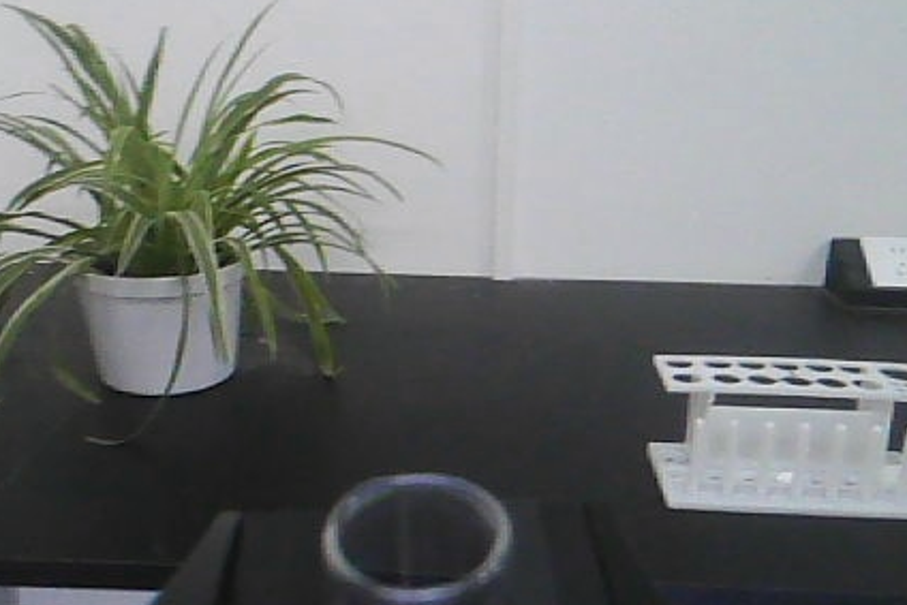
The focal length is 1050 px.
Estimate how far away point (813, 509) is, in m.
0.84
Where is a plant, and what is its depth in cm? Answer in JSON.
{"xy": [214, 193], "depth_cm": 100.4}
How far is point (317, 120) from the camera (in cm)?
134.9
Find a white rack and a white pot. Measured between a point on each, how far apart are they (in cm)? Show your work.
White rack: at (786, 460), depth ≈ 87.6 cm
White pot: at (129, 311), depth ≈ 99.5 cm
Gap in the image plane ≈ 58.8 cm
Depth gap = 99.5 − 87.6 = 11.9 cm
Distance = √(gap in the image plane² + depth gap²) = √(58.8² + 11.9²) = 60.0 cm
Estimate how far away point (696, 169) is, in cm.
138.0
